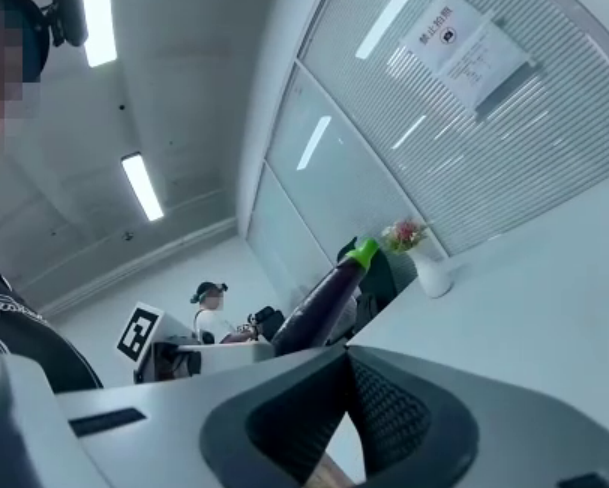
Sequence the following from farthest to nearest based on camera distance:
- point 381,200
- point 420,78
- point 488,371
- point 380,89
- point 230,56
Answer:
point 230,56 → point 381,200 → point 380,89 → point 420,78 → point 488,371

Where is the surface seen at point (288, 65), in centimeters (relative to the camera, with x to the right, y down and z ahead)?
(-16.8, -128.6, 141.5)

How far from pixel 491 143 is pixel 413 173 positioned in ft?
1.38

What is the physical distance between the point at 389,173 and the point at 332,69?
754 millimetres

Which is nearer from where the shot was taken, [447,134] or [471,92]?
[471,92]

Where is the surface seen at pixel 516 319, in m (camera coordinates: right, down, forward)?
(0.413, 0.158, 0.318)

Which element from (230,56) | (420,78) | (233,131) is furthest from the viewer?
(233,131)

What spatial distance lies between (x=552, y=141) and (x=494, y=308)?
68.9cm

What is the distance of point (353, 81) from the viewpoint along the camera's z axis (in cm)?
110.8

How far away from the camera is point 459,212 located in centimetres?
91.2

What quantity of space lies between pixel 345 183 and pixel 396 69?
0.79m

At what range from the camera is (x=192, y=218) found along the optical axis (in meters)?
4.06

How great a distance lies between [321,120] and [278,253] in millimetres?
1996

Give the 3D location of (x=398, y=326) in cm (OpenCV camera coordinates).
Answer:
(33.0, 30.5, 74.8)

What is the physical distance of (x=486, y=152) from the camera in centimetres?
70.1

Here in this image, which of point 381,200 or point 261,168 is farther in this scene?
point 261,168

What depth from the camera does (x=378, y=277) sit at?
52.92 inches

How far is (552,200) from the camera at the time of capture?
537 millimetres

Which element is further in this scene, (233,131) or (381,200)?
(233,131)

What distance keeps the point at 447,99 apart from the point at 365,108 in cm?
48.6

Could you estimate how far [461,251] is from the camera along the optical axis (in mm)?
977

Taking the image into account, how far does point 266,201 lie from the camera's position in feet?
9.10

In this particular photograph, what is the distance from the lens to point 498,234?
767 millimetres
